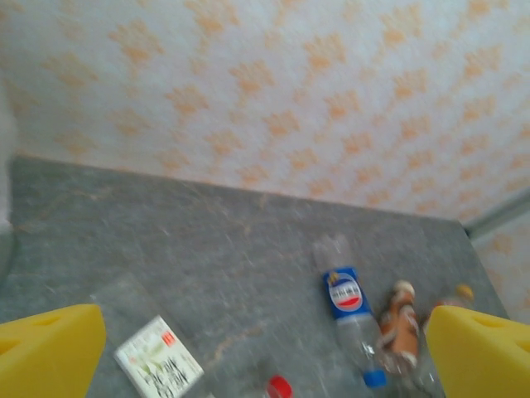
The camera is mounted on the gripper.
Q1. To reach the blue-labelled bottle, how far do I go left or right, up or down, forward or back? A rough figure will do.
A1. 5 inches right; 12 inches down; 11 inches forward.

